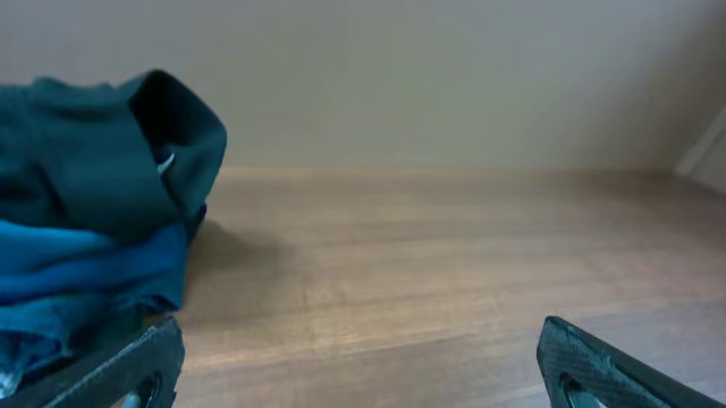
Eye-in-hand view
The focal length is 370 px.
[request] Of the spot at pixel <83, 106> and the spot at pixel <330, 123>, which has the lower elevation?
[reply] The spot at pixel <330, 123>
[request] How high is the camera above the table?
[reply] 25.5 cm
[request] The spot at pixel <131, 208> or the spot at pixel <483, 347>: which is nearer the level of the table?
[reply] The spot at pixel <483, 347>
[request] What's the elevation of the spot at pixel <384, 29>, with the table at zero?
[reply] 22.8 cm
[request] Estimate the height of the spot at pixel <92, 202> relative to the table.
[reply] 12.1 cm
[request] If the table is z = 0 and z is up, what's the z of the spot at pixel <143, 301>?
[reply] 3.4 cm
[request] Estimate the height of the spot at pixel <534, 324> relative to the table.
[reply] 0.0 cm
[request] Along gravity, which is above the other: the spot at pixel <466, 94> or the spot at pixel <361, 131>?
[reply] The spot at pixel <466, 94>
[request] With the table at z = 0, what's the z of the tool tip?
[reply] 18.1 cm
